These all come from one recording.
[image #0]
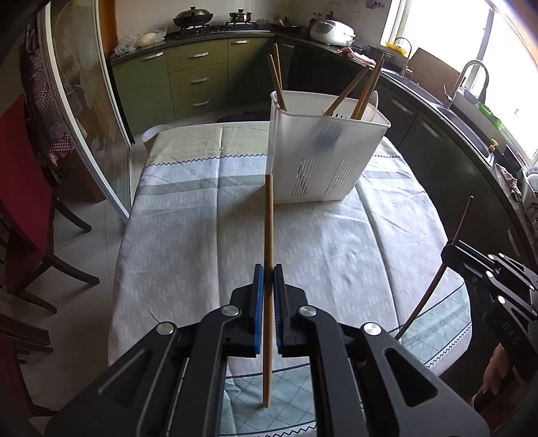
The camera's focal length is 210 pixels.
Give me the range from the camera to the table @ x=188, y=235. 0.272 m from the camera.
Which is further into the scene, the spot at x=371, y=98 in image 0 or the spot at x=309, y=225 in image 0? The spot at x=309, y=225 in image 0 is deeper.
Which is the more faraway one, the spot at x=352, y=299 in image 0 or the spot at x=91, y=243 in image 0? My answer is the spot at x=91, y=243 in image 0.
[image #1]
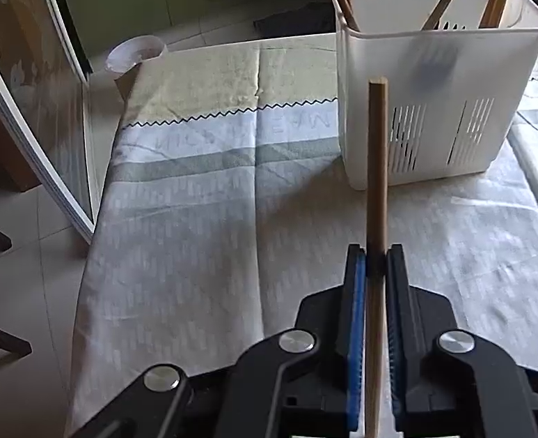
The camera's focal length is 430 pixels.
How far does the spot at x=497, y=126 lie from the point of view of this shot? Somewhere near 0.289 m.
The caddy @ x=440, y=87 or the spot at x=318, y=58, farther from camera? The spot at x=318, y=58 is further away.
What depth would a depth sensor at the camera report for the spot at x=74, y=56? Around 1.499 m.
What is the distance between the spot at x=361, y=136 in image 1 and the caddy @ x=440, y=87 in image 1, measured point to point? Best guess: 0.065 m.
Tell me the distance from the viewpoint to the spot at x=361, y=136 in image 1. I'd say 0.292 m.
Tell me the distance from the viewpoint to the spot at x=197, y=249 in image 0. Close to 0.262 m.
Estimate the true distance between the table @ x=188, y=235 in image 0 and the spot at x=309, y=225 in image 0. My estimate is 0.172 m.
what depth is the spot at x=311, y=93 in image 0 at The spot at x=311, y=93 in image 0 sits about 0.215 m away.
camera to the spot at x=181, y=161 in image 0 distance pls About 0.349 m from the camera.
